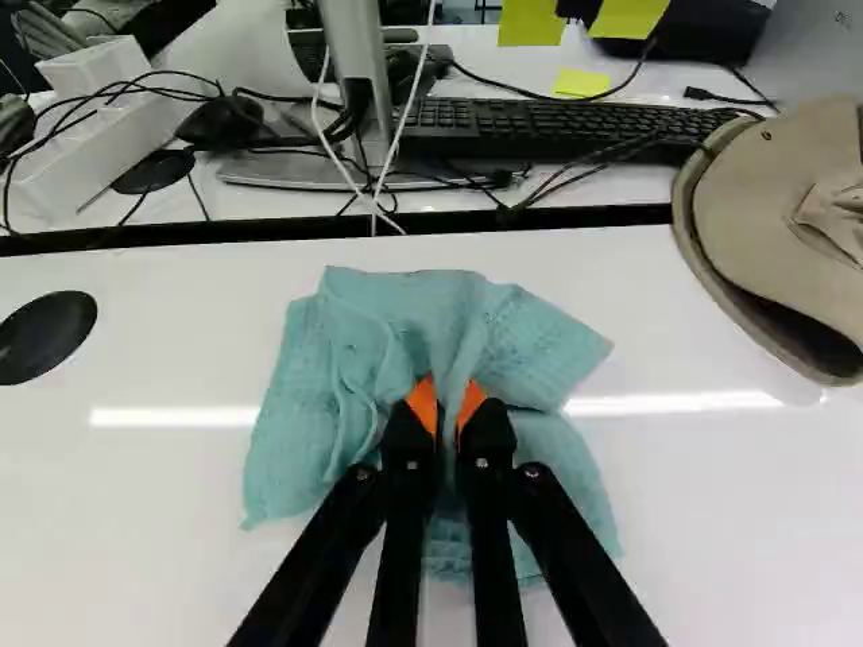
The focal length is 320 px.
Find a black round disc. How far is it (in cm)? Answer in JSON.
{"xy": [159, 169], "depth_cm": 35.2}
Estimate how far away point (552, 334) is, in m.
0.207
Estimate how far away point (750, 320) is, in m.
0.249
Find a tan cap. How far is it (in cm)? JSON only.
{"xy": [769, 209], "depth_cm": 29.3}
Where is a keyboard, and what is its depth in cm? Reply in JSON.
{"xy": [480, 128], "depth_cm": 33.7}
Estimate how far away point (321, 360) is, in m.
0.198
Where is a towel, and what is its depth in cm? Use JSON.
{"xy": [364, 337], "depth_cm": 19.4}
